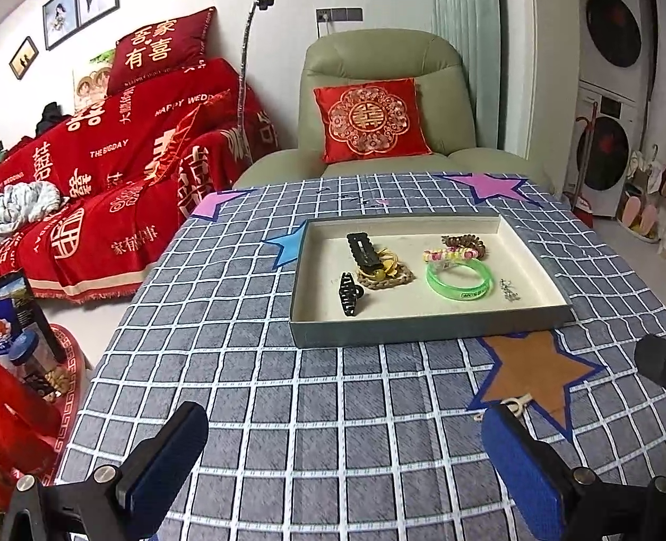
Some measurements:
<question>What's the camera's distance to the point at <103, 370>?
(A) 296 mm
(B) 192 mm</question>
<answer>A</answer>
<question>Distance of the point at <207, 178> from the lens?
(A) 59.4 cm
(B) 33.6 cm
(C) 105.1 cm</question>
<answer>C</answer>
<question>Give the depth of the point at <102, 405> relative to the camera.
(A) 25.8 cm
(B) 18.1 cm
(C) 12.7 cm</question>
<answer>A</answer>
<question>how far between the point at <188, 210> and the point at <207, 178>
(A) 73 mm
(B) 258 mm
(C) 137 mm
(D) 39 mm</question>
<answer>C</answer>
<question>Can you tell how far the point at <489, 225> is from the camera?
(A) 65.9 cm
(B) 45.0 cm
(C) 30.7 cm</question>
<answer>B</answer>
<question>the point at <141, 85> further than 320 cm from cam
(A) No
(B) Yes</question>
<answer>A</answer>
